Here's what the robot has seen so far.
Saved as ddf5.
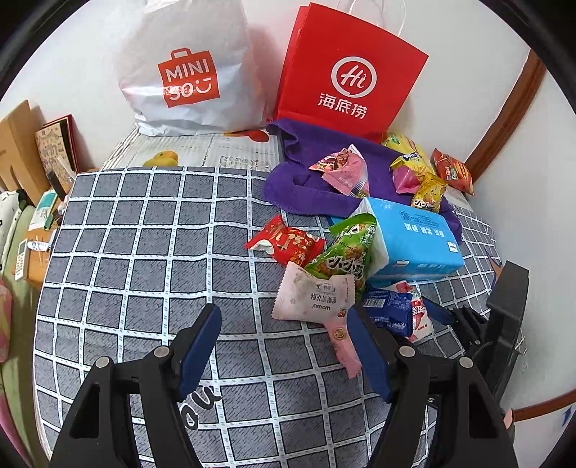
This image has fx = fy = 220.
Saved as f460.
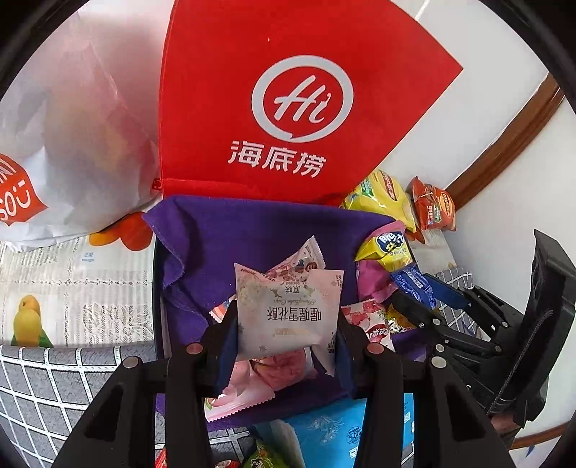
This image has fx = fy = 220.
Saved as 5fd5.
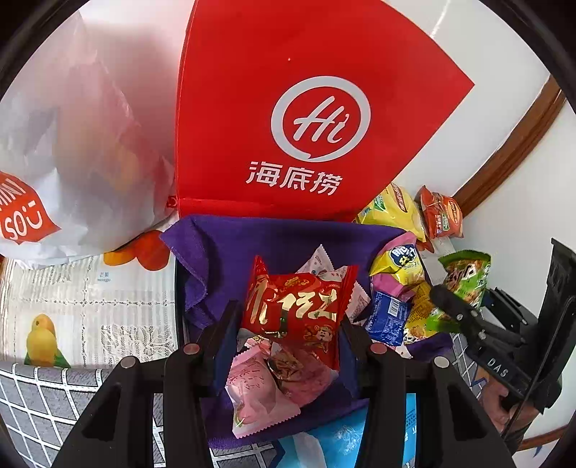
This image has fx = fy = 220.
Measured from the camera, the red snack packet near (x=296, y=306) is 9.9 cm away.
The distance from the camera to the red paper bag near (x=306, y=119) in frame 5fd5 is 15.0 cm.
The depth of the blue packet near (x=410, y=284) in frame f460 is 17.3 cm.
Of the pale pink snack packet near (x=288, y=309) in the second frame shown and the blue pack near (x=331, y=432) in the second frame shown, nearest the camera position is the pale pink snack packet.
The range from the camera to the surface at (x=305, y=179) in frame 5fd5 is 20.8 cm.
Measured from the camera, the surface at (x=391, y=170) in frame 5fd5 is 21.0 cm away.
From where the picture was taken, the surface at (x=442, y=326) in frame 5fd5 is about 15.6 cm away.
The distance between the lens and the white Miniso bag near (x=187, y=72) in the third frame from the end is 22.6 cm.
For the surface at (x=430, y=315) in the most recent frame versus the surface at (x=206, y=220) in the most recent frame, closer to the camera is the surface at (x=430, y=315) in the most recent frame.
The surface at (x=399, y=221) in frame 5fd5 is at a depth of 33.1 cm.
